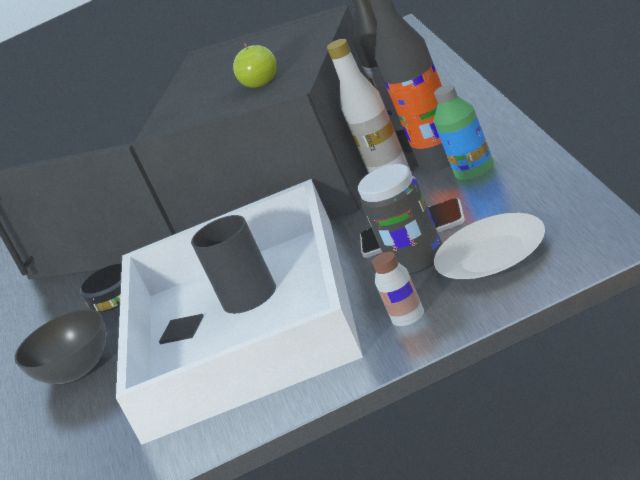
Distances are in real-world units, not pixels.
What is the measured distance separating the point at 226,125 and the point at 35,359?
43.1cm

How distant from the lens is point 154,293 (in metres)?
2.28

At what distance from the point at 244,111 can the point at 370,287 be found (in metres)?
0.34

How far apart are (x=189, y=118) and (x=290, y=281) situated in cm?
30.8

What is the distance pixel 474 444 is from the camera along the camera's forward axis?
2.83 meters

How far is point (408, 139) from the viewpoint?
228.2 centimetres

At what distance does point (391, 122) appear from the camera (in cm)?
235.3

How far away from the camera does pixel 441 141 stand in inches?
87.08

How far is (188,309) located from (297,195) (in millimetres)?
228

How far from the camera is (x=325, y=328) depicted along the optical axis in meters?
1.89

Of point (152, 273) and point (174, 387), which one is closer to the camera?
point (174, 387)

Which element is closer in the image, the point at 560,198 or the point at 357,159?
the point at 560,198

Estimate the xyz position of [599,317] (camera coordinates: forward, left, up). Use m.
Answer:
(3.032, -0.550, -0.153)

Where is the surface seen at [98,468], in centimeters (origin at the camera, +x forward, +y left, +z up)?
(192.5, 27.7, -28.6)

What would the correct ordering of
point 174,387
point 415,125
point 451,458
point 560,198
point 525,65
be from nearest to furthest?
point 174,387
point 560,198
point 415,125
point 451,458
point 525,65

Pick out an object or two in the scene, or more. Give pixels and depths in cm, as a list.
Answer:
- can (103, 289): 228.4 cm
- jar (400, 216): 199.3 cm

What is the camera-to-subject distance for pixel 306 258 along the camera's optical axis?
219.0 centimetres

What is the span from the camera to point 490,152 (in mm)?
2223
